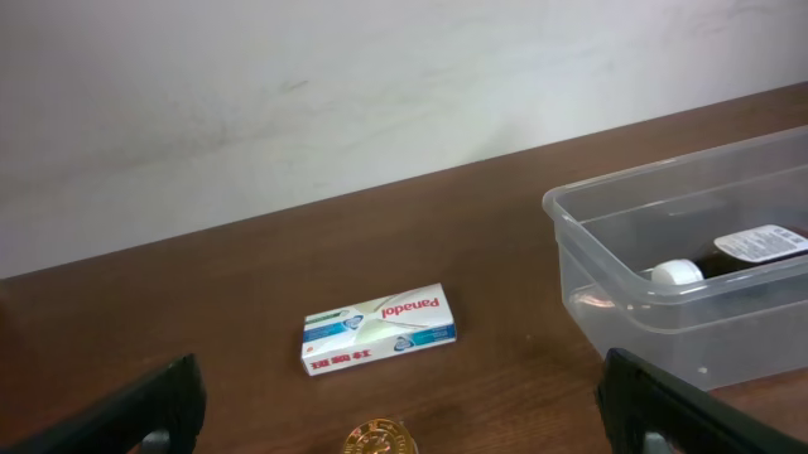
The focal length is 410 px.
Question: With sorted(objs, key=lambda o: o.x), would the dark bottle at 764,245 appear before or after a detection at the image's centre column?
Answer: after

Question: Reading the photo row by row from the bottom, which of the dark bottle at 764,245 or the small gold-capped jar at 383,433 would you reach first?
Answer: the small gold-capped jar

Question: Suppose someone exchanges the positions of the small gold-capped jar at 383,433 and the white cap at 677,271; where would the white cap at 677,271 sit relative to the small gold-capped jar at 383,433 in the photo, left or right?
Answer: left

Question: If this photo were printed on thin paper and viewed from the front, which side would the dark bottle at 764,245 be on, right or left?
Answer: right

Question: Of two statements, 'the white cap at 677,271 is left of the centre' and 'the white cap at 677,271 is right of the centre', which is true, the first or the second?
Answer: the second

